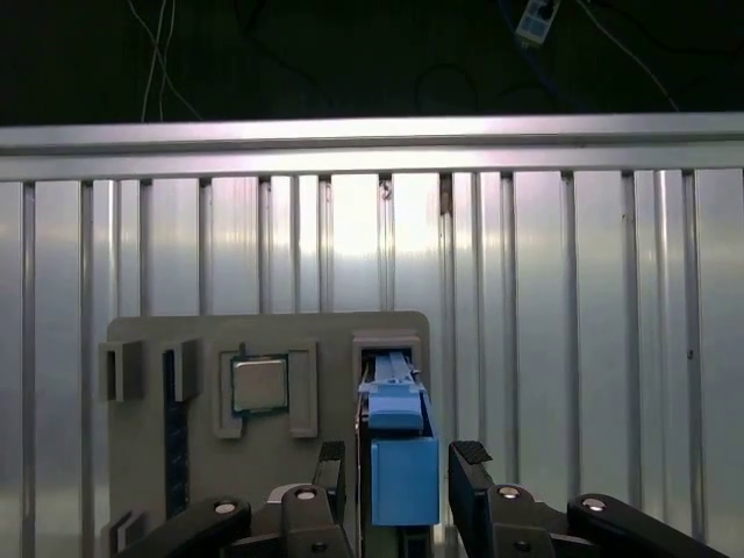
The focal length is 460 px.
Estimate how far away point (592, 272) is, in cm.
30.3
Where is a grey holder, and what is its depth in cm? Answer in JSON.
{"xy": [150, 337], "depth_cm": 29.5}
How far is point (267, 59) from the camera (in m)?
1.127
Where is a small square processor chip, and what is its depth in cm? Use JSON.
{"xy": [257, 385], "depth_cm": 28.4}
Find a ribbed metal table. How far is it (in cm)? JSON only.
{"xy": [558, 290], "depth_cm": 30.3}
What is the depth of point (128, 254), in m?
0.306
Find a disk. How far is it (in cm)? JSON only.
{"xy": [396, 402], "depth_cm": 14.5}
